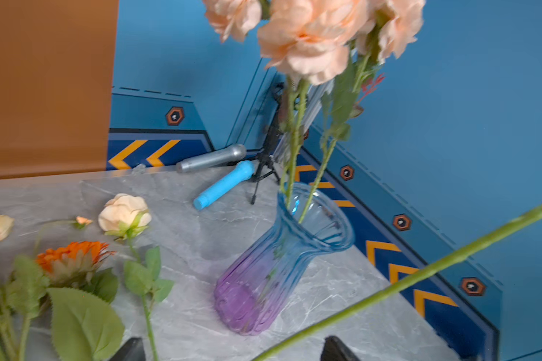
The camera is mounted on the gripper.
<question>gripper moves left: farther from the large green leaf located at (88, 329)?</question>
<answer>no</answer>
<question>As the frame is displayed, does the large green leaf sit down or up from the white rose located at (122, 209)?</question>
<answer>down</answer>
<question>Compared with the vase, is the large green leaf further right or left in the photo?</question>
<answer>left</answer>
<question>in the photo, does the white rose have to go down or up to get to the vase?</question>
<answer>down</answer>
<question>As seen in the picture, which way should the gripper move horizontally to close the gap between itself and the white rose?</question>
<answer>left</answer>
